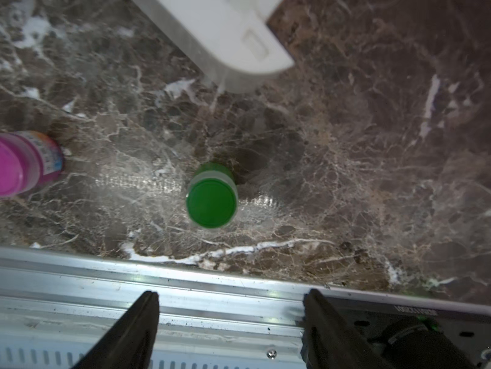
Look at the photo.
What depth does the camera see the pink can seen at (5, 162) at?
114 mm

Tell me if the tool tip is pointed at the green paint can seen at (212, 192) with no more than 20 mm of miss.
no

20 mm forward along the gripper axis — would that still leave it short of the green paint can seen at (212, 192)?
yes

